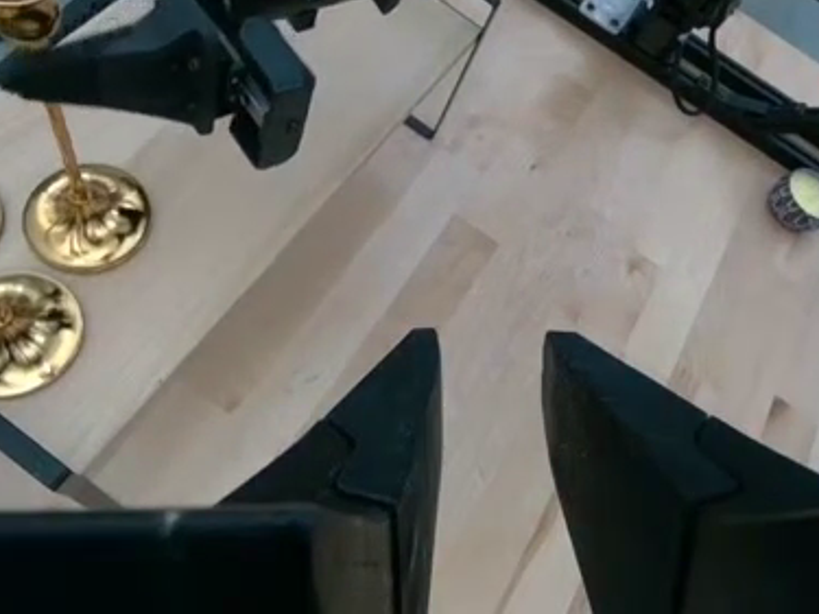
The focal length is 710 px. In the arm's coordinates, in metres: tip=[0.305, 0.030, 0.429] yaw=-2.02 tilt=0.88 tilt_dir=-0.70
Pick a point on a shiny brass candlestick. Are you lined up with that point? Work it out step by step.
Shiny brass candlestick: at (88, 217)
Where the gripper would land if lowered vertically: (251, 547)
Error right in the picture ~ -0.119 m
Error up in the picture ~ 0.152 m
Picture right, in the arm's axes = (cos(yaw), sin(yaw)) = (cos(-2.02), sin(-2.02)) = (-0.434, -0.901)
Picture up, in the arm's axes = (-sin(yaw), cos(yaw)) = (0.901, -0.434)
Move = error right * picture right + error up * picture up = -0.119 * (-0.434, -0.901) + 0.152 * (0.901, -0.434) = (0.189, 0.041) m
Target = tip + move = (0.305, 0.030) + (0.189, 0.041) = (0.494, 0.071) m
Length of the move = sqrt(0.189**2 + 0.041**2) = 0.193 m
Lined up (within 0.02 m)? 0.193 >= 0.02, so no
